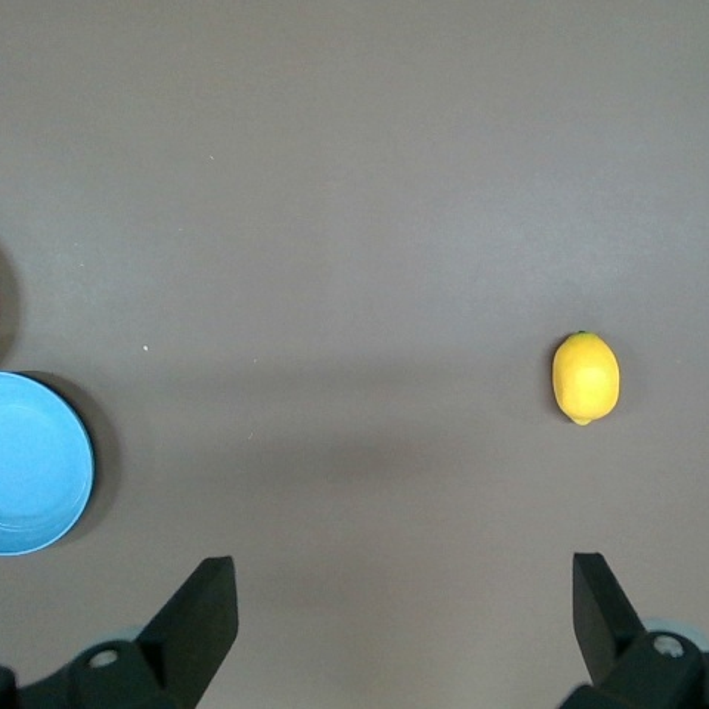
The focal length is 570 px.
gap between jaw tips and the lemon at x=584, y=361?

41.3 centimetres

